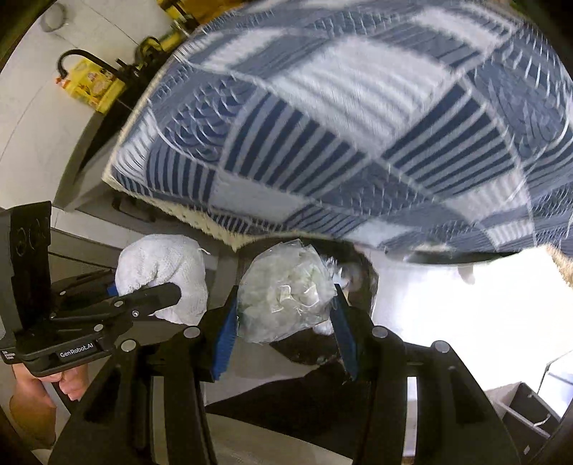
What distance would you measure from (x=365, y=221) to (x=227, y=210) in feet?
0.47

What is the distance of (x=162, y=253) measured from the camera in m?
0.14

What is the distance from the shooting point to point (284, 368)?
0.89 metres

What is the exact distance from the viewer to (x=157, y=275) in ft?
0.45

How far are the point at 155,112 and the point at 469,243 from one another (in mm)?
429

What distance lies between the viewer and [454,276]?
2.341 feet

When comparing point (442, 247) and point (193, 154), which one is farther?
point (442, 247)

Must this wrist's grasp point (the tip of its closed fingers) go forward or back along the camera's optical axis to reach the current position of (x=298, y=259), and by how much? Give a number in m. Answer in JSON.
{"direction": "back", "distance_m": 0.023}

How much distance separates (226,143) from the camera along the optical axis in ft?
0.43

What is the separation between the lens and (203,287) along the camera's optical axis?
0.500 feet

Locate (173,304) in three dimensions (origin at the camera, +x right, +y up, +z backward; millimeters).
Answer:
(-81, -49, -141)

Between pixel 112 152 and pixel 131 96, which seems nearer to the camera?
pixel 112 152

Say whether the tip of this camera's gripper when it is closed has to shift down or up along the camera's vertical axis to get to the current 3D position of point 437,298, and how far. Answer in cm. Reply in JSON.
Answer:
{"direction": "down", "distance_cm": 21.7}

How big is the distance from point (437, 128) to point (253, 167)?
0.12 m

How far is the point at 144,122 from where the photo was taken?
18.1 centimetres

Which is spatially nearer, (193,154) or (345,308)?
(345,308)

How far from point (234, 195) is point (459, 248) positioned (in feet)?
1.10

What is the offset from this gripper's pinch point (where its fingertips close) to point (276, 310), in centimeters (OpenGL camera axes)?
(-0.5, 0.3, 3.2)

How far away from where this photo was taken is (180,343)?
6.9cm

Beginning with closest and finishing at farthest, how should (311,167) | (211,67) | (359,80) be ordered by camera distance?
(359,80), (311,167), (211,67)

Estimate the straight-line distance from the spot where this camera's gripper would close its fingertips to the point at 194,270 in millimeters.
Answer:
70

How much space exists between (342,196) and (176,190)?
153mm

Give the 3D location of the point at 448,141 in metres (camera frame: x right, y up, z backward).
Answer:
(0.087, 0.051, -0.084)

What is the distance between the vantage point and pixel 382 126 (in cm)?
9.3

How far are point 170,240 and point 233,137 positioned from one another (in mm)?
89

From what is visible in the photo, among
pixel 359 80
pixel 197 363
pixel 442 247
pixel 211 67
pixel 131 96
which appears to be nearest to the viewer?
pixel 197 363

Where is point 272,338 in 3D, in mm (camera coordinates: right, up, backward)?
(-5, -49, -100)
